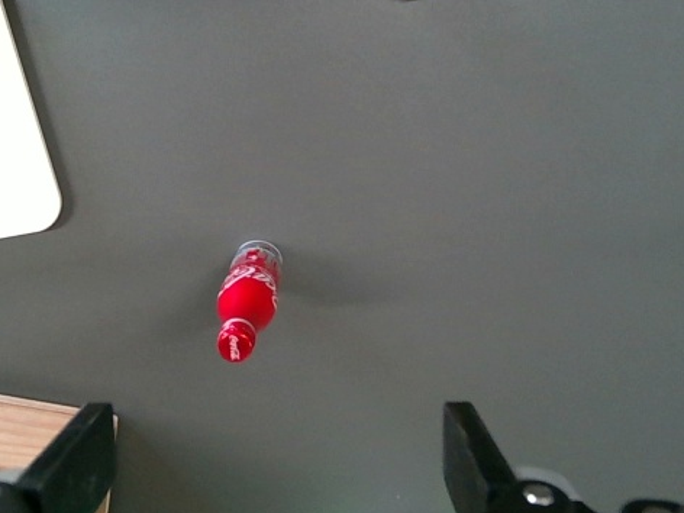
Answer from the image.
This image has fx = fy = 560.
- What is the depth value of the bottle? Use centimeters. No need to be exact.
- Around 47 cm
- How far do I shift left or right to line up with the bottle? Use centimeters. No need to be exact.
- Left: 4 cm
